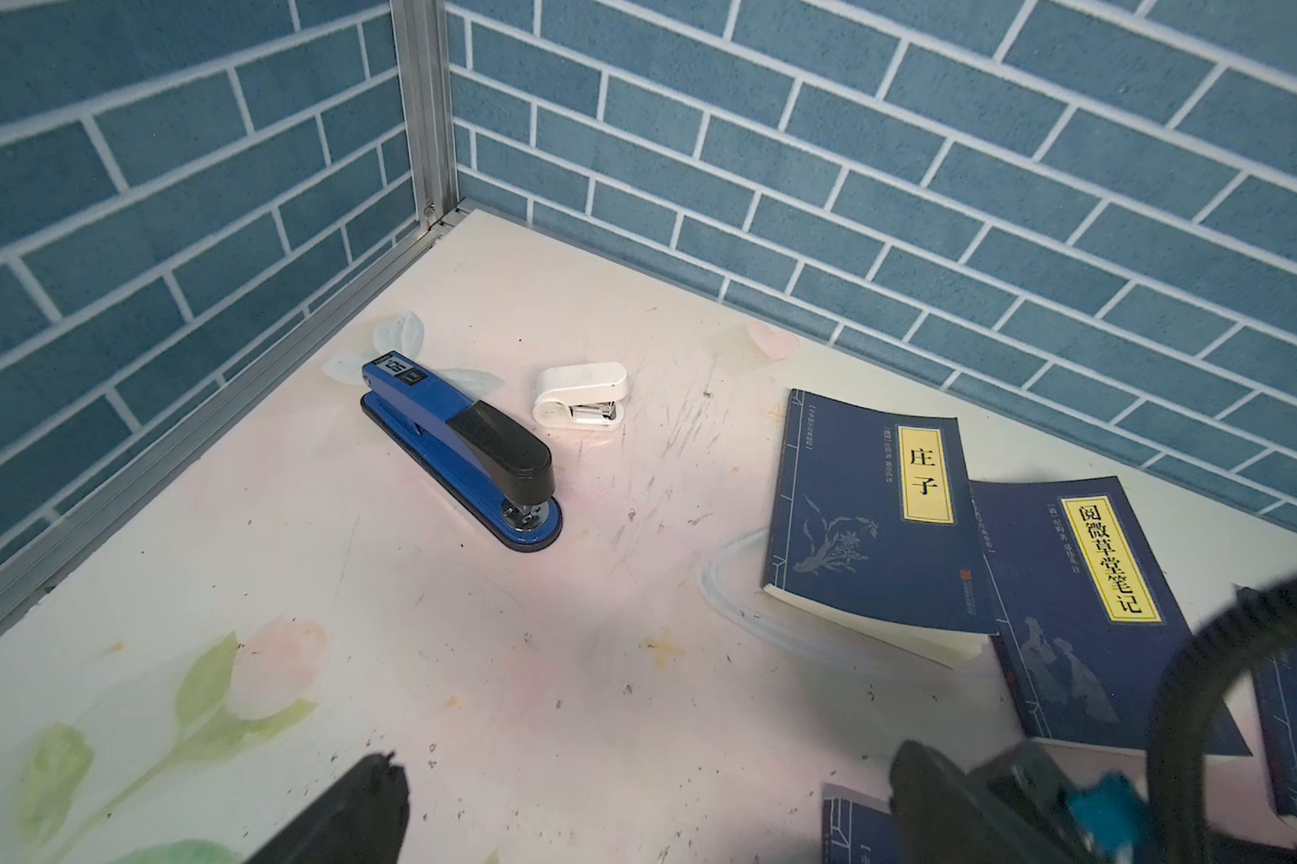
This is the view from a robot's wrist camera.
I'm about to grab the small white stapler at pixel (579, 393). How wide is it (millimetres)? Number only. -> 42
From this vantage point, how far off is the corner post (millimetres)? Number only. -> 457
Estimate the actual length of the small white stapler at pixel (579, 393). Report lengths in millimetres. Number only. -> 61
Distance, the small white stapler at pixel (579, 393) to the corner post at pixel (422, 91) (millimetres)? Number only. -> 326
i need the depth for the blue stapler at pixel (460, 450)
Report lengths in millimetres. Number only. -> 295
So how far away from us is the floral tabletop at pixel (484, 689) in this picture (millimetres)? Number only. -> 259
